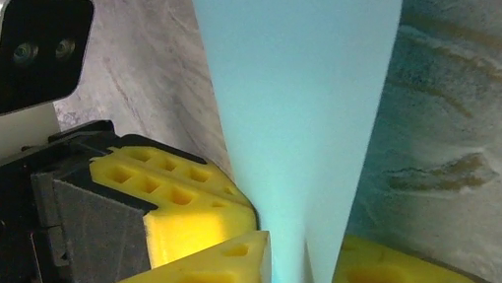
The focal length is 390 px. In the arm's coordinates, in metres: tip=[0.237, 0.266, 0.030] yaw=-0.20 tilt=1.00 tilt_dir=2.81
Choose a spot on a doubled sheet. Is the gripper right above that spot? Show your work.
Doubled sheet: pixel (305, 82)
Where the gripper would land: (339, 224)
Error right in the image ~ -0.007 m
Error up in the image ~ 0.038 m
Image right, in the arm's axes = (cos(yaw), sin(yaw)) = (cos(-0.20), sin(-0.20)) = (0.980, -0.199)
Image up, in the arm's axes = (-sin(yaw), cos(yaw)) = (0.199, 0.980)
Move = error right * image right + error up * image up = -0.007 * (0.980, -0.199) + 0.038 * (0.199, 0.980) = (0.001, 0.039) m
Target = tip + move = (0.237, 0.266) + (0.001, 0.039) = (0.238, 0.305) m
Length of the move = sqrt(0.001**2 + 0.039**2) = 0.039 m
Lined up (within 0.02 m)? 0.039 >= 0.02, so no
